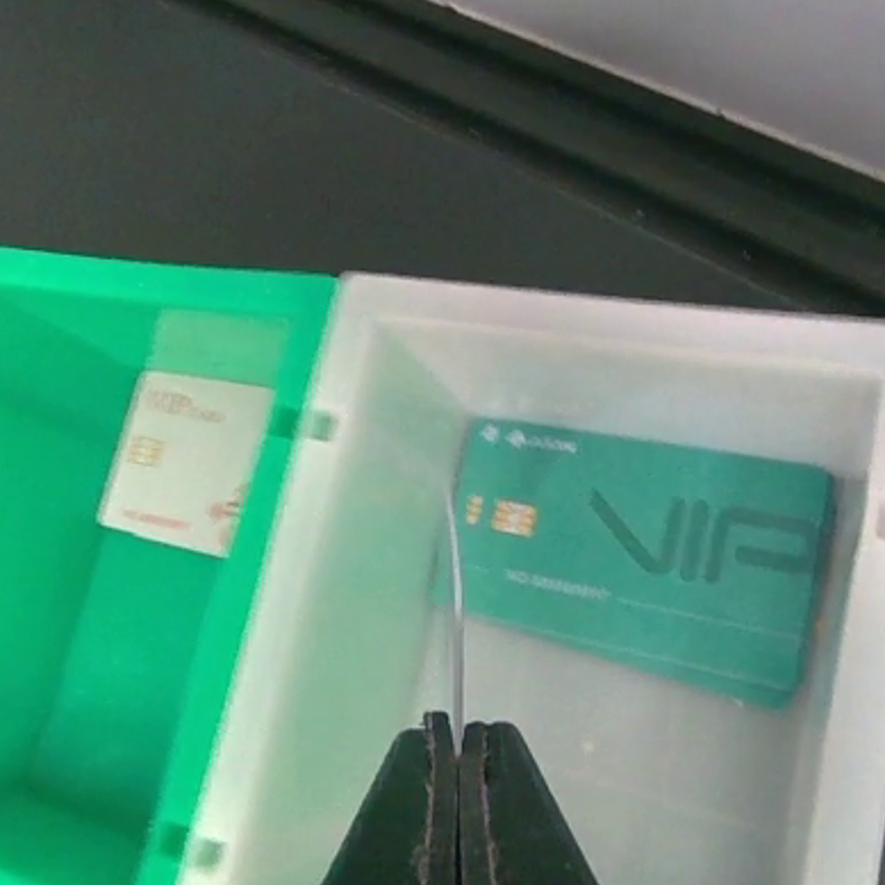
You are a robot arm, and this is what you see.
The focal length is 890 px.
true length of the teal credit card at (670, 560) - 90 millimetres
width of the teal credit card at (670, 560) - 56 millimetres
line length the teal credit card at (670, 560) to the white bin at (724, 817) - 62 millimetres
